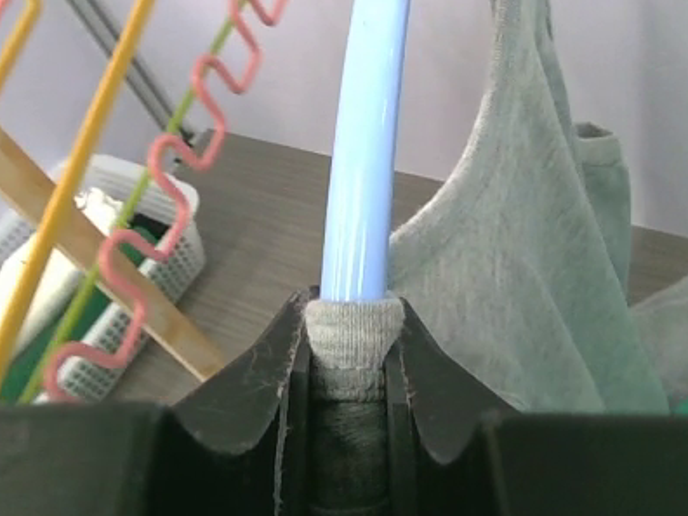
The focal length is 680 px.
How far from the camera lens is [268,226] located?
0.839 metres

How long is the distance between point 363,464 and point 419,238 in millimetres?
63

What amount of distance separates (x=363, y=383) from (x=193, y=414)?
3.2cm

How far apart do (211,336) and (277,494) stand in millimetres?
722

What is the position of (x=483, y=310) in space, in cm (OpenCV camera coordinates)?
(3.5, 1.3, 17.0)

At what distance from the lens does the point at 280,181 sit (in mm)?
880

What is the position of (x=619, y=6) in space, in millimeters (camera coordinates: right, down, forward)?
(202, -185, 482)

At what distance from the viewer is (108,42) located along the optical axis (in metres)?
0.873

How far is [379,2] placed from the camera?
0.406 feet

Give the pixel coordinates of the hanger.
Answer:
(372,108)

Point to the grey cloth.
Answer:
(537,264)

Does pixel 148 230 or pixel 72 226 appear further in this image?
pixel 148 230

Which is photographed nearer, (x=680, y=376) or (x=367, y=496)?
(x=367, y=496)

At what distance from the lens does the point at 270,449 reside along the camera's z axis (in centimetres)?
6.6

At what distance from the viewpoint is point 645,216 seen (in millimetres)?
661

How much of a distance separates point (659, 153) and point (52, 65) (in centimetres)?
70.1

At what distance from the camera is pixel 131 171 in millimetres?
817

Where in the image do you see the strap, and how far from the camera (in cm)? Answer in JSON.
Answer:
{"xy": [357, 334], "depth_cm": 10.8}

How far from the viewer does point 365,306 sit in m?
0.111

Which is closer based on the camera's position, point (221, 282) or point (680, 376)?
point (680, 376)
